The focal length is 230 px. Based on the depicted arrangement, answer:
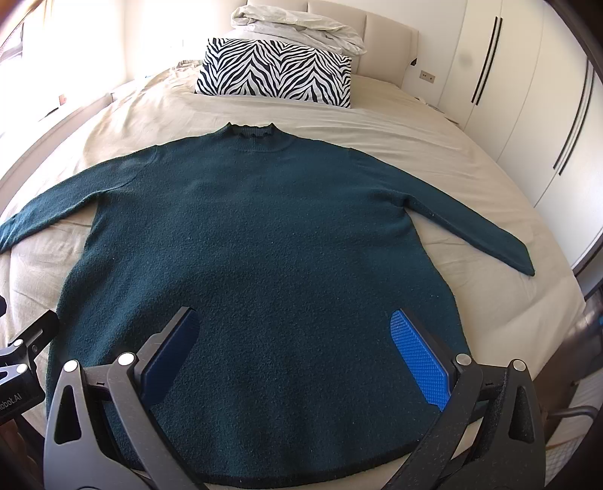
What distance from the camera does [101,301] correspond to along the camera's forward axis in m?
0.212

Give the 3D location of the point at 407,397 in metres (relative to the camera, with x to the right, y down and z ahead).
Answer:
(0.130, 0.179, 0.206)

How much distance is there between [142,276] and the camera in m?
0.248

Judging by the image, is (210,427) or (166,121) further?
(166,121)

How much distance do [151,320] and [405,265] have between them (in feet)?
1.130

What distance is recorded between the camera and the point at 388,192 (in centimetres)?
40.8

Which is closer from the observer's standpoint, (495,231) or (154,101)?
(495,231)

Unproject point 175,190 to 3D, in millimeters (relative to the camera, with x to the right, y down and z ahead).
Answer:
(-200, -88, 346)

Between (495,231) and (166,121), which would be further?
(166,121)

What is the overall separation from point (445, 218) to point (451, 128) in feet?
2.633

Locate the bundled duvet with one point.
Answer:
(297,29)

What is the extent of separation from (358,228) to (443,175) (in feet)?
1.158

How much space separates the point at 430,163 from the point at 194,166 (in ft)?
1.876

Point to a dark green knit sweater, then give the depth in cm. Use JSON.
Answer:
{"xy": [260, 241], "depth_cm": 31.0}

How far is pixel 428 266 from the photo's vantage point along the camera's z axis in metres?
0.324

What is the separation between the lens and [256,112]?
582 millimetres

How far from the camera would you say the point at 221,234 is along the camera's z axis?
0.306 meters

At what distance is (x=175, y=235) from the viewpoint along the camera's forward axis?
0.293 m

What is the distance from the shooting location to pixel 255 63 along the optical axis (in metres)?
0.631
